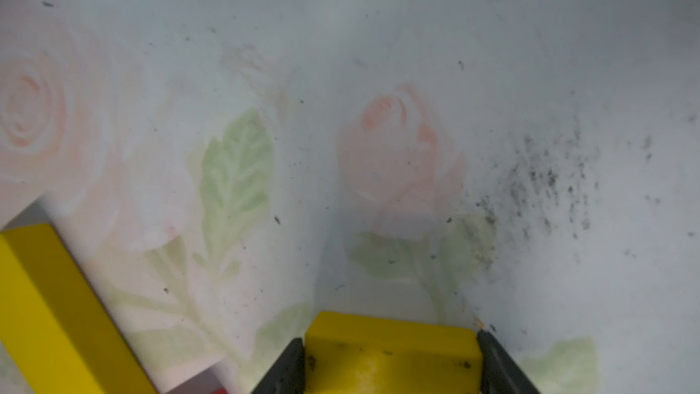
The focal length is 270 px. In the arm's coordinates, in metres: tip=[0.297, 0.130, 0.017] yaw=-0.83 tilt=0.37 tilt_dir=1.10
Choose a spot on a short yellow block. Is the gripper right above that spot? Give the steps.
Short yellow block: pixel (391, 359)
Going straight down, the gripper lands at: (383, 343)
Error right in the image ≈ 0.004 m
Error up in the image ≈ 0.003 m
Image right, in the arm's axes = (cos(yaw), sin(yaw)) = (cos(-0.83), sin(-0.83)) = (0.675, -0.738)
Image up, in the arm's axes = (-sin(yaw), cos(yaw)) = (0.738, 0.675)
Move = error right × image right + error up × image up = 0.004 × (0.675, -0.738) + 0.003 × (0.738, 0.675) = (0.005, -0.001) m
New position = tip + move = (0.297, 0.130) + (0.005, -0.001) = (0.302, 0.129) m
Distance to move = √(0.005² + (-0.001)²) = 0.005 m
Lined up (within 0.02 m)? 0.005 < 0.02, so yes
